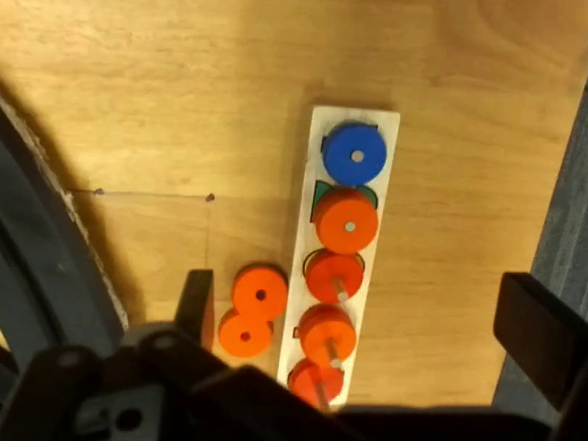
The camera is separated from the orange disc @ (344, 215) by 31.3 cm.
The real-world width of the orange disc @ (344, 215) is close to 3.8 cm.
